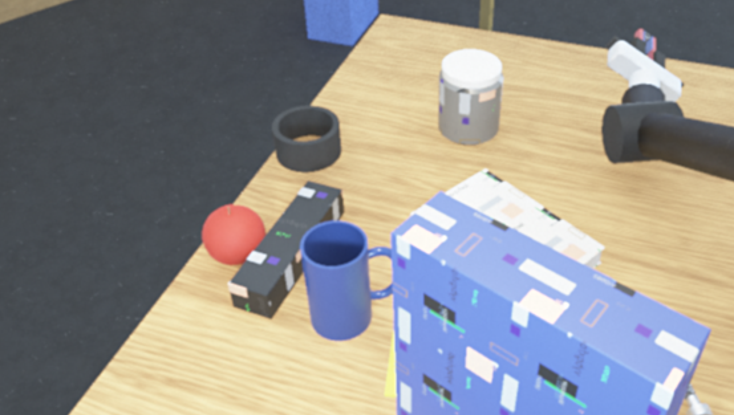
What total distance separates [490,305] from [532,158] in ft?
1.876

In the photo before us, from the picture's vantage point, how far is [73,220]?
85.53 inches

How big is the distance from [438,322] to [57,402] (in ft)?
4.763

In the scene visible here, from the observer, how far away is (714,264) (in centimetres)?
84.4

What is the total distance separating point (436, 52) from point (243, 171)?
119.4cm

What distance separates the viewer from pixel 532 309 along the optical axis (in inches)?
17.64

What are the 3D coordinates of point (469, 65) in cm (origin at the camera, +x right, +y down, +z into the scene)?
(14.1, -19.5, 98.6)

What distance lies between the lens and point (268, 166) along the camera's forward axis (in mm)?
1019

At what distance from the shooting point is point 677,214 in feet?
2.986

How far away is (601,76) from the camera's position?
3.792 feet

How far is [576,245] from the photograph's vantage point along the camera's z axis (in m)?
0.842

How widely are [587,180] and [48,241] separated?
1.648m

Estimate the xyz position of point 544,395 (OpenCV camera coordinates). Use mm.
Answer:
(118, 125, 485)

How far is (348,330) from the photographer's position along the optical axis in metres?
0.783
